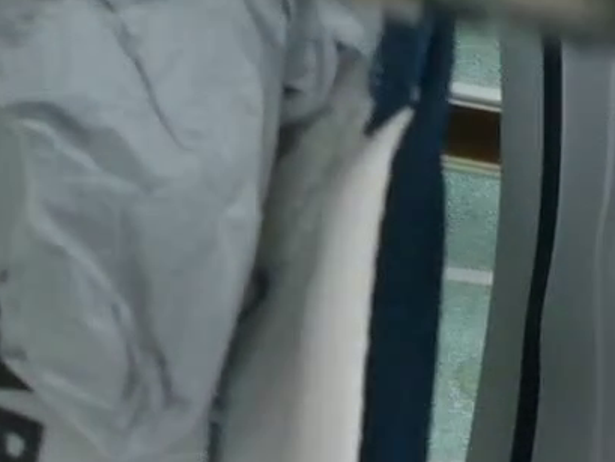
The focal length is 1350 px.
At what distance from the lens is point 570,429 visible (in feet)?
0.425

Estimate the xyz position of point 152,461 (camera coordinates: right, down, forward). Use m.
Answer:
(-0.016, 0.024, 0.140)

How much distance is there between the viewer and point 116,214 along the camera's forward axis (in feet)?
0.454

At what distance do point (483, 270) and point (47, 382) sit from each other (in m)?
0.146

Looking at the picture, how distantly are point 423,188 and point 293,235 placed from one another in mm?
21

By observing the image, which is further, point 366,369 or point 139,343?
point 139,343

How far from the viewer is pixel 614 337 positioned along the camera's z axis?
0.414 ft

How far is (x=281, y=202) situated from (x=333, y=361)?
0.096 ft

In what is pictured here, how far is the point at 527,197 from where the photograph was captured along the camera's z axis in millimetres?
145

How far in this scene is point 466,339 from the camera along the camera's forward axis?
10.28 inches

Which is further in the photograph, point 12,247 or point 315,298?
point 12,247

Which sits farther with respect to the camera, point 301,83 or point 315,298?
point 301,83

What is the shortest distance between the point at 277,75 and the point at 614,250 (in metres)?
0.039

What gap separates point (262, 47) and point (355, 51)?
10 mm

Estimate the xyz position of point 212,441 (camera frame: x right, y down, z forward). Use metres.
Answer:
(-0.010, 0.022, 0.141)

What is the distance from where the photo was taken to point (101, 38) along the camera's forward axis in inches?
5.59

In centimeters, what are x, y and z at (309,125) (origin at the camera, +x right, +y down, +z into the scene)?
(0.0, -1.1, 14.0)

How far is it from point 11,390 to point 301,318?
3.2 centimetres

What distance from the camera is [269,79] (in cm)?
14.1

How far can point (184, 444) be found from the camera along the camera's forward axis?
0.140 metres

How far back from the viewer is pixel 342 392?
112 millimetres
